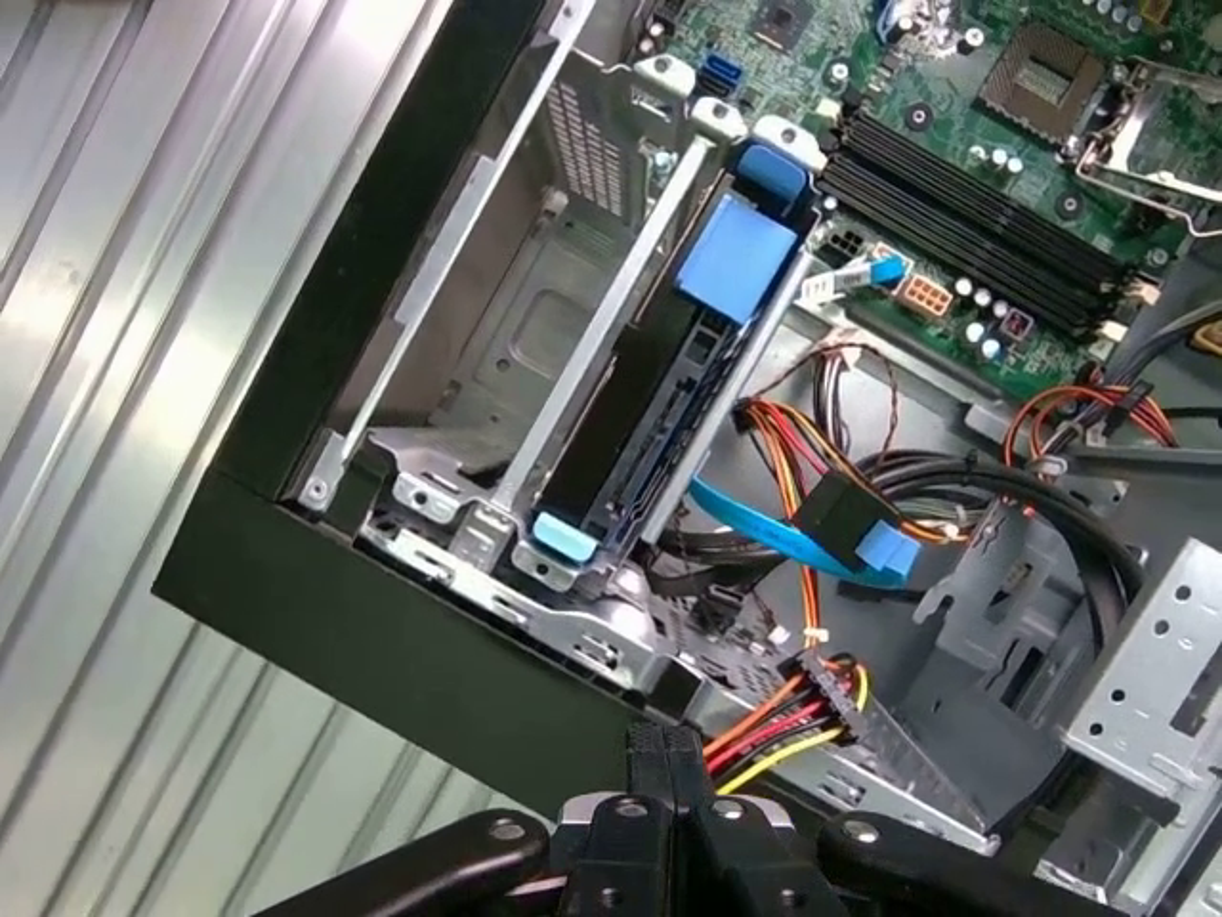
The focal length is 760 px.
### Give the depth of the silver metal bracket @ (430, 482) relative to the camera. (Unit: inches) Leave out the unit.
7.9

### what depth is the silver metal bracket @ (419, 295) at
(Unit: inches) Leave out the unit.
7.1

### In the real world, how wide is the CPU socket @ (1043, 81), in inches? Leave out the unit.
1.7

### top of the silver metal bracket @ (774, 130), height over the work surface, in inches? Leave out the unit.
6.2

